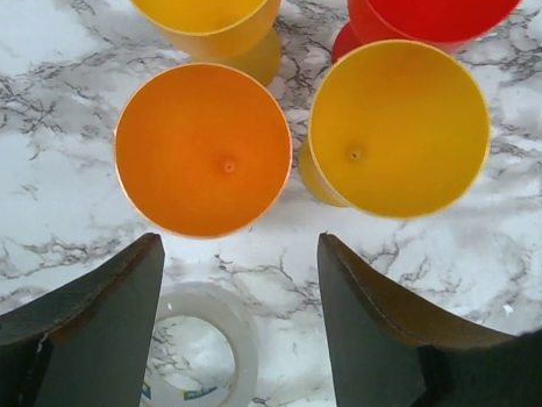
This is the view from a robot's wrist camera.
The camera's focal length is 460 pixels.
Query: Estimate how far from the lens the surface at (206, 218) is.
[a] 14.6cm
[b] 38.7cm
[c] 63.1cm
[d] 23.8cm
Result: [d] 23.8cm
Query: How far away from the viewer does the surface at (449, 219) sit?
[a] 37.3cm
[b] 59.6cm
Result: [a] 37.3cm
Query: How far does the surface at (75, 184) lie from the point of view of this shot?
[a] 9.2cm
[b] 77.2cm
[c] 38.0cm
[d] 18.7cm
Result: [c] 38.0cm
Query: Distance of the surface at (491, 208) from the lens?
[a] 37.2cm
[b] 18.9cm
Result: [a] 37.2cm
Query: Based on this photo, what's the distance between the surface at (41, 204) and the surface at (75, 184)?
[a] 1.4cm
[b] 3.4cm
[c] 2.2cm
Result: [b] 3.4cm
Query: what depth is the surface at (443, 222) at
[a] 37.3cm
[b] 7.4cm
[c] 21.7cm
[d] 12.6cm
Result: [a] 37.3cm
